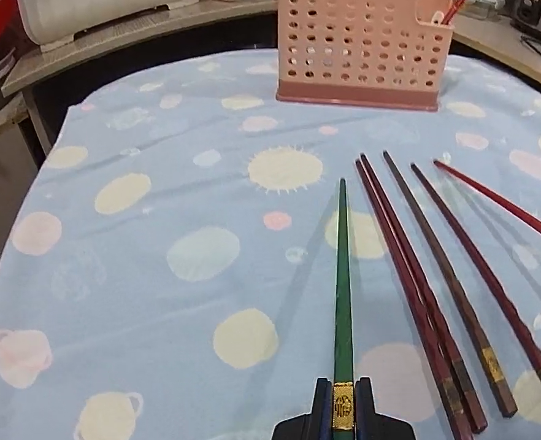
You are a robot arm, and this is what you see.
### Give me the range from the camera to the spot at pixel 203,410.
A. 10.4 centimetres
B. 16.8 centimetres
B.

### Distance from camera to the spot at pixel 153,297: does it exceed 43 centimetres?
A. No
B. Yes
A.

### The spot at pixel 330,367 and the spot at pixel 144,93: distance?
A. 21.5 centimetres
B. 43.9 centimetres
B.

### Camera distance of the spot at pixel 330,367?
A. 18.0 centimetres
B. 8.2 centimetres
A.

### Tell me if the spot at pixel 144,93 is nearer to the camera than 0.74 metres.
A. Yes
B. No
A.

